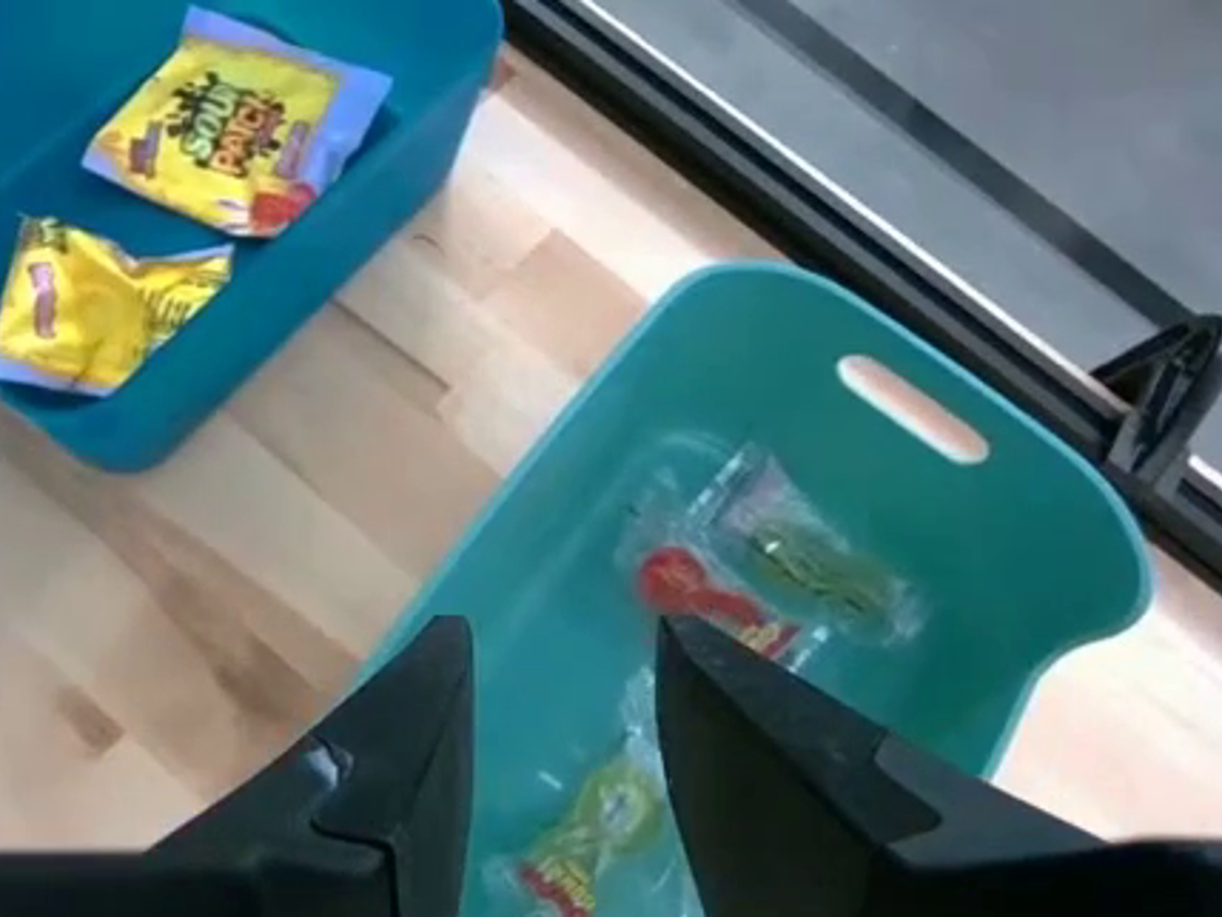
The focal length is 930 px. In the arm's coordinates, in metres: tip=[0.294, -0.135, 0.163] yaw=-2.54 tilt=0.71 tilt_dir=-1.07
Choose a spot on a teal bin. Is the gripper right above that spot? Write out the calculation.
Teal bin: pixel (1006, 531)
Going straight down, the gripper lands at: (487, 771)
Offset right in the picture ≈ 0.143 m
Offset up in the picture ≈ 0.063 m
Picture right, in the arm's axes = (cos(yaw), sin(yaw)) = (cos(-2.54), sin(-2.54)) = (-0.824, -0.566)
Picture up, in the arm's axes = (-sin(yaw), cos(yaw)) = (0.566, -0.824)
Move = offset right * picture right + offset up * picture up = 0.143 * (-0.824, -0.566) + 0.063 * (0.566, -0.824) = (-0.082, -0.133) m
New position = tip + move = (0.294, -0.135) + (-0.082, -0.133) = (0.212, -0.268) m
Distance to move = sqrt((-0.082)^2 + (-0.133)^2) = 0.156 m
Lined up (within 0.02 m)? 0.156 >= 0.02, so no
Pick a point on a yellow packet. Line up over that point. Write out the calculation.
Yellow packet: pixel (95, 303)
Going straight down, the gripper lands at: (487, 771)
Offset right in the picture ≈ -0.122 m
Offset up in the picture ≈ 0.133 m
Picture right, in the arm's axes = (cos(yaw), sin(yaw)) = (cos(-2.54), sin(-2.54)) = (-0.824, -0.566)
Picture up, in the arm's axes = (-sin(yaw), cos(yaw)) = (0.566, -0.824)
Move = offset right * picture right + offset up * picture up = -0.122 * (-0.824, -0.566) + 0.133 * (0.566, -0.824) = (0.176, -0.041) m
New position = tip + move = (0.294, -0.135) + (0.176, -0.041) = (0.470, -0.176) m
Distance to move = sqrt(0.176^2 + (-0.041)^2) = 0.181 m
Lined up before moving (within 0.02 m)? 0.181 >= 0.02, so no
